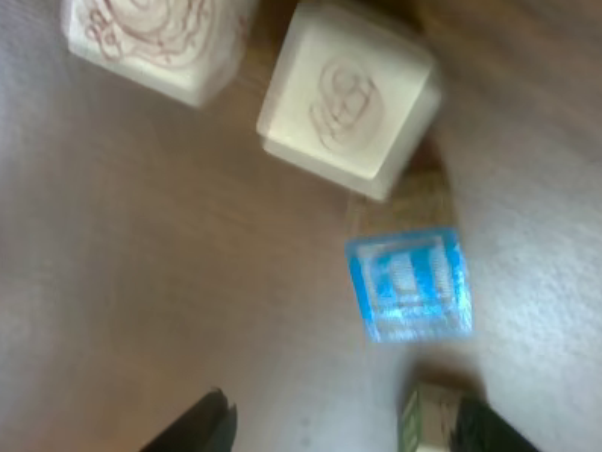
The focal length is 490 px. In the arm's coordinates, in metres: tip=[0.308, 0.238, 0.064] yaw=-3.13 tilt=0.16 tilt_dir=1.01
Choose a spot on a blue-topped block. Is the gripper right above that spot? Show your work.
Blue-topped block: pixel (410, 276)
Spot straight below the gripper: (354, 287)
Error right in the image: about 0.014 m
Error up in the image: about 0.005 m
Image right, in the arm's axes = (cos(yaw), sin(yaw)) = (cos(-3.13), sin(-3.13)) = (-1.000, -0.012)
Image up, in the arm's axes = (-sin(yaw), cos(yaw)) = (0.012, -1.000)
Move = error right * image right + error up * image up = 0.014 * (-1.000, -0.012) + 0.005 * (0.012, -1.000) = (-0.014, -0.005) m
Target = tip + move = (0.308, 0.238) + (-0.014, -0.005) = (0.294, 0.233) m
Length of the move = sqrt((-0.014)^2 + (-0.005)^2) = 0.015 m
Lined up (within 0.02 m)? 0.015 < 0.02, so yes
